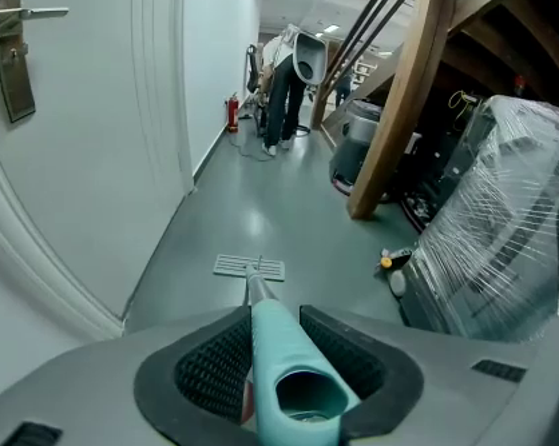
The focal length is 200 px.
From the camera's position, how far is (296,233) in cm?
144.6

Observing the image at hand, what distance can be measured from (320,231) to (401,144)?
83.7 cm

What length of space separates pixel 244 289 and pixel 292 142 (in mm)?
2194

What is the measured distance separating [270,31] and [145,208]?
586.4 cm

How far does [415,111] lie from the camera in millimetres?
1020

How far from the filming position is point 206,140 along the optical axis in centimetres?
194.5

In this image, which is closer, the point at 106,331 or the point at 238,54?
the point at 106,331

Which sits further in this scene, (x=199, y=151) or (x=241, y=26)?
(x=241, y=26)

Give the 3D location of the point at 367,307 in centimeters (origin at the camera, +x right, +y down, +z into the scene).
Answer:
(50.4, 49.4, 107.9)

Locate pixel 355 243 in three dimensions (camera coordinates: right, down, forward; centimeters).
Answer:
(55.7, 15.6, 144.5)

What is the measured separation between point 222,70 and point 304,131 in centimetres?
172.1

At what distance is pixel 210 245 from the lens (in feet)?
4.107

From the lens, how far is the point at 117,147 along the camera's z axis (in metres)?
0.661

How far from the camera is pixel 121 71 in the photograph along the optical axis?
0.543 m

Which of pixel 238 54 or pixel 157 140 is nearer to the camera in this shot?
pixel 157 140

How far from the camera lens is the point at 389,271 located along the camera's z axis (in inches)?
49.52

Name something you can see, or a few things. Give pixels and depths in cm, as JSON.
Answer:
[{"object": "person", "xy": [280, 98], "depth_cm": 189.7}]

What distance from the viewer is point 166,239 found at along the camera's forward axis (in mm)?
1218
